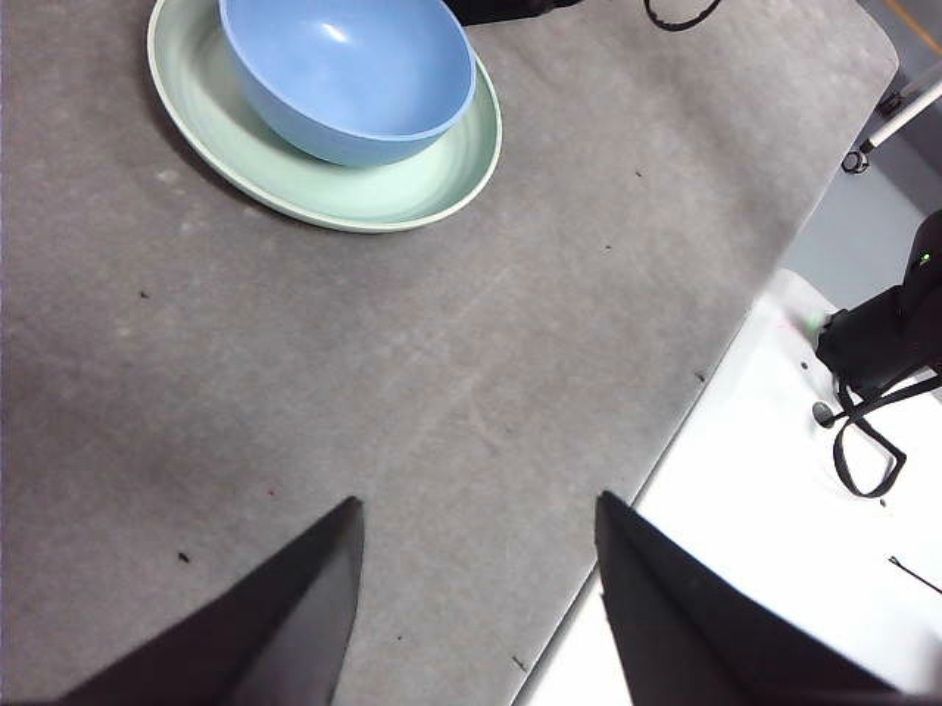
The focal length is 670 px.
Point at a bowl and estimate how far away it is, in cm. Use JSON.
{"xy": [349, 75], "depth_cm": 41.6}
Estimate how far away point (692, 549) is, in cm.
38.4
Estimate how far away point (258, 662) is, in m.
0.08
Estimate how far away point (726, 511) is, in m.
0.41
